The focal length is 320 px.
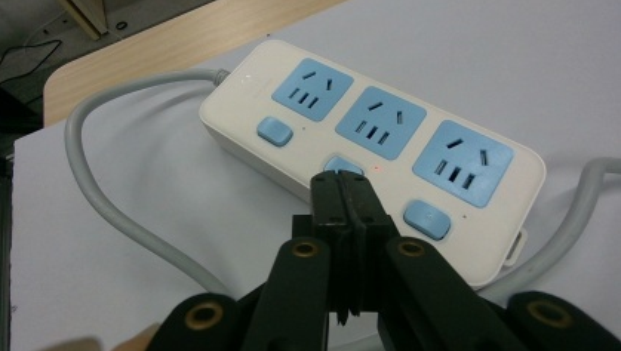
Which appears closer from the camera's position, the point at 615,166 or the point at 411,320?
the point at 411,320

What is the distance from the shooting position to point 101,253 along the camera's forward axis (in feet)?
0.594

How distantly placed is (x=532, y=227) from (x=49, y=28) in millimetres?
1943

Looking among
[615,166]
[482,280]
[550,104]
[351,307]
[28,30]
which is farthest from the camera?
[28,30]

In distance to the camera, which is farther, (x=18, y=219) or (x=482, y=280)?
(x=18, y=219)

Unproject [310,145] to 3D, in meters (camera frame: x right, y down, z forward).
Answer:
(0.000, -0.014, 0.157)

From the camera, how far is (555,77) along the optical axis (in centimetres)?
18.8

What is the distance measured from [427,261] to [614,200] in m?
0.150

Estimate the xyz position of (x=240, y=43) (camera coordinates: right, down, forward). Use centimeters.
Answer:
(-5.9, -11.2, 27.1)

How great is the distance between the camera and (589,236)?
15.0cm

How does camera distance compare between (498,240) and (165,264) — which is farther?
(165,264)

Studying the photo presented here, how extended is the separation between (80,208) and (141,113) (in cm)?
7.3

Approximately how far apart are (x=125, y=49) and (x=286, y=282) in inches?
12.35

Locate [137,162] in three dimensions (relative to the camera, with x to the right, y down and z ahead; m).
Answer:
(-0.111, -0.009, 0.205)

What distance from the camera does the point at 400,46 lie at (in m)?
0.215

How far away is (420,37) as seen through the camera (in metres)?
0.216

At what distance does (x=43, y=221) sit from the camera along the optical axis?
196 millimetres

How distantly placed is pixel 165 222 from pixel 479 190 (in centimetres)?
16.3

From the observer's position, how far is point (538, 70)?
191 mm

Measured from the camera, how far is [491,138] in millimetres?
145

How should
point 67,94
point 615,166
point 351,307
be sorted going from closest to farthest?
point 351,307 < point 615,166 < point 67,94

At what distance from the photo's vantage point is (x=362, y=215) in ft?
0.275

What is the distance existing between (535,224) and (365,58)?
139mm
